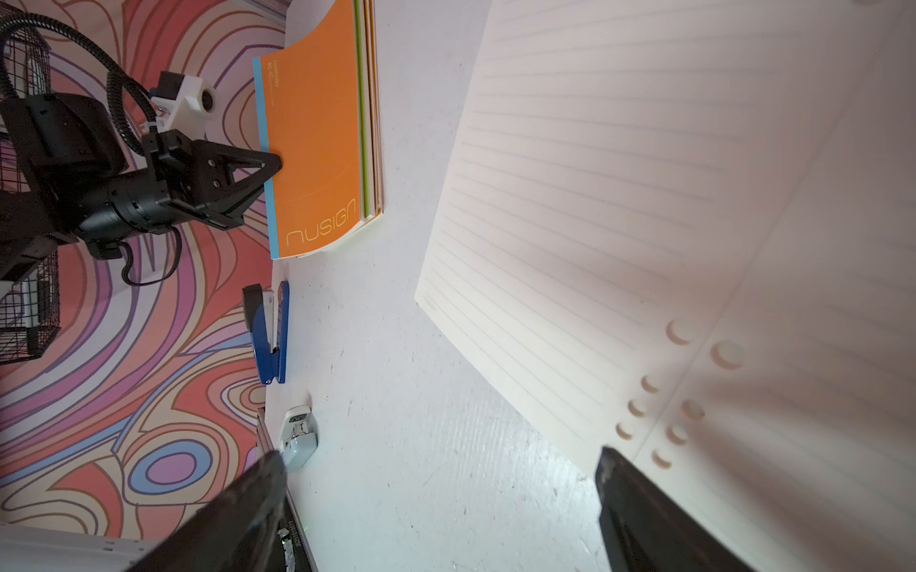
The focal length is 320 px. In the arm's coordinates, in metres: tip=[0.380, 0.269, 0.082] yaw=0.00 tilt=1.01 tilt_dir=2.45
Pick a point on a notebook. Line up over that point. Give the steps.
Notebook: at (316, 86)
Spot straight below the gripper: (568, 424)
Error right in the picture ~ -0.257 m
Error up in the picture ~ 0.273 m
Picture right, in the arm's axes = (cos(yaw), sin(yaw)) = (cos(0.00), sin(0.00)) = (1.000, 0.000)
Picture up, in the arm's axes = (-sin(yaw), cos(yaw)) = (0.000, 1.000)
Move = error right * picture right + error up * picture up = -0.257 * (1.000, 0.000) + 0.273 * (0.000, 1.000) = (-0.257, 0.273) m
Target = tip + move = (0.380, 0.269) + (-0.257, 0.273) = (0.123, 0.542) m
Length of the move = sqrt((-0.257)**2 + 0.273**2) = 0.375 m
Lined up before the move (within 0.02 m)? 0.375 >= 0.02, so no
